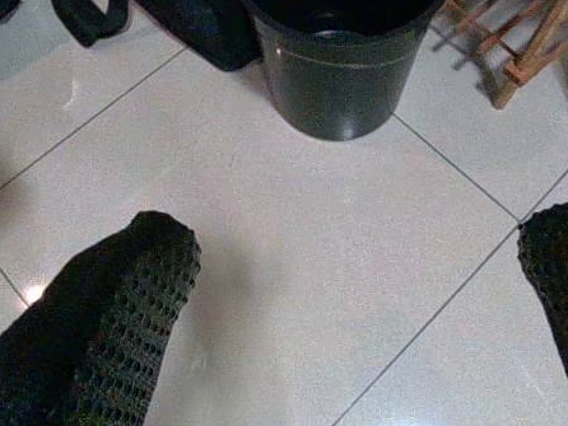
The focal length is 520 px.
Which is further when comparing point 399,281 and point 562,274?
point 399,281

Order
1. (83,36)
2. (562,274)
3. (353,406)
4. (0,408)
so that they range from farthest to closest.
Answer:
(83,36) > (353,406) > (562,274) > (0,408)

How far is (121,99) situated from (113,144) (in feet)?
0.250

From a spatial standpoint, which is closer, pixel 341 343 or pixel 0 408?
pixel 0 408

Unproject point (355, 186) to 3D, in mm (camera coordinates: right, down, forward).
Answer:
(104, -39, 728)

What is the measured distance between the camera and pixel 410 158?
733mm

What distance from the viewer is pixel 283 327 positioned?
678mm

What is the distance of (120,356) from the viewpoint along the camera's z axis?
7.5cm

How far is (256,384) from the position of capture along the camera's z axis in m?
0.660

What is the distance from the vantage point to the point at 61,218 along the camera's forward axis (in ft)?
2.483

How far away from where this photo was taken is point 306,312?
2.238 feet

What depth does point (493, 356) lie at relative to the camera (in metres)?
0.643

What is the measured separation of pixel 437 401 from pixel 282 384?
7.70 inches

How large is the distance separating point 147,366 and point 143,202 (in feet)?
2.271

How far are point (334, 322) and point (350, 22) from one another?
44.8 centimetres

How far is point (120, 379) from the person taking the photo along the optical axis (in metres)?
0.074

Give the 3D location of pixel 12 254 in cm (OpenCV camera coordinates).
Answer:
(-38.1, 5.8, 74.9)

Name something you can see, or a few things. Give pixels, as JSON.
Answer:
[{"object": "rubbish bin", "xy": [343, 3]}]
